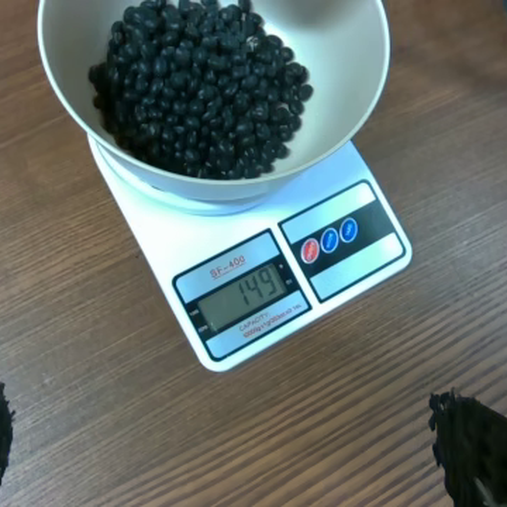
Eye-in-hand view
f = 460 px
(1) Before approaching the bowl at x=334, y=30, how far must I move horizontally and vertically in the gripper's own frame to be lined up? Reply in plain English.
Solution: To line the gripper up with the bowl at x=334, y=30 in its own frame, it should move 58 mm to the right and 73 mm up.
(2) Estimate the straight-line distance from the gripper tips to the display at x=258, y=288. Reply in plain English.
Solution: The Euclidean distance from the gripper fingertips to the display at x=258, y=288 is 179 mm.
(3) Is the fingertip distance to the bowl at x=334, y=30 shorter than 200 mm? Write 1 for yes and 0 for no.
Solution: 0
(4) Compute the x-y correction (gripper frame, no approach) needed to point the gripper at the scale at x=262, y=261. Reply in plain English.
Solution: The sideways and vertical offset from the gripper's axis to the scale at x=262, y=261 is 18 mm to the right and 53 mm down.
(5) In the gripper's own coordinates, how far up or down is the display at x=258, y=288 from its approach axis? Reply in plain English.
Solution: For the arm to point straight at the display at x=258, y=288, its up/down shift in the end effector's frame is 66 mm down.
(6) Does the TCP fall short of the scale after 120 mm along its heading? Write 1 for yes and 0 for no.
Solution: 1
